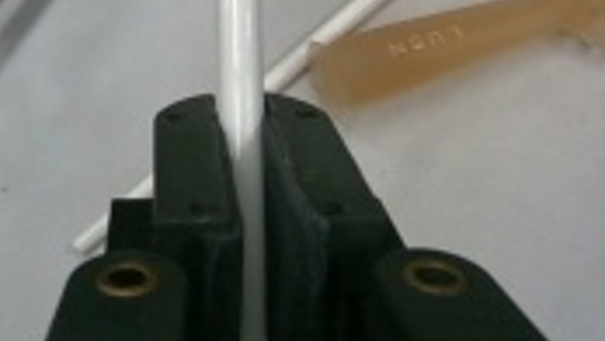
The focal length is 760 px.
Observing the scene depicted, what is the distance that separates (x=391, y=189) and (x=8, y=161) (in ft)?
0.33

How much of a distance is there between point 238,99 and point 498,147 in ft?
0.38

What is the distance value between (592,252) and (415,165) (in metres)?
0.04

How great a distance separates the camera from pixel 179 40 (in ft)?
0.68

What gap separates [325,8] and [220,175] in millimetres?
135

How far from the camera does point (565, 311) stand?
0.19 metres

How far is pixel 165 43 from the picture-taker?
0.21m

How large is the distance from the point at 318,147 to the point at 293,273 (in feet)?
0.06

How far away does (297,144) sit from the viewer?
94 mm

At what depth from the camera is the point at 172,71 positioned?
0.670 ft

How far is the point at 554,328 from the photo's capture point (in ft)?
0.63

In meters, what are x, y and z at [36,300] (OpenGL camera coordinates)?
(-0.066, -0.033, -0.182)

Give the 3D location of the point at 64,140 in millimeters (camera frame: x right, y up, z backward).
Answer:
(-64, 8, -196)

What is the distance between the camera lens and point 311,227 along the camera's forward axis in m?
0.08

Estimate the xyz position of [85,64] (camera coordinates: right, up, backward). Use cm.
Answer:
(-6.1, 2.9, -20.3)

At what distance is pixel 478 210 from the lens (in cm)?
19.8

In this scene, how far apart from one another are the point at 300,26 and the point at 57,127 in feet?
0.24

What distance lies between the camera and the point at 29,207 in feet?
0.62
